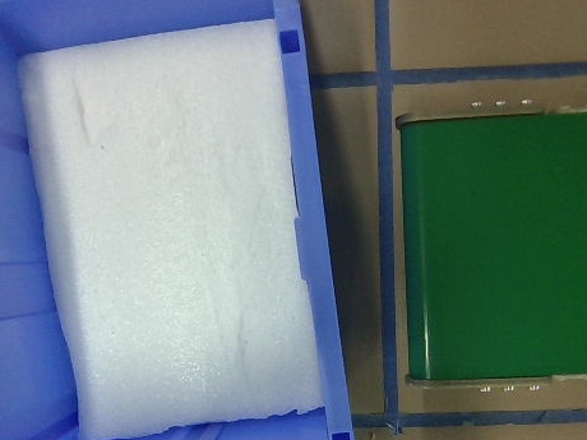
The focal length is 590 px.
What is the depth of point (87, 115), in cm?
38.0
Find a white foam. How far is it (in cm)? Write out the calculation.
Pixel: (160, 132)
Opposite edges: (146, 37), (199, 421)
Size in pixels = sqrt((199 - 146)**2 + (421 - 37)**2) = 388 px
Physical size ~ 25.0 cm
Distance from the camera = focal length * physical size / size in pixels = 590 * 25.0 / 388 = 38.0 cm
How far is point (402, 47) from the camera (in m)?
0.396
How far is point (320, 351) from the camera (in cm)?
28.2
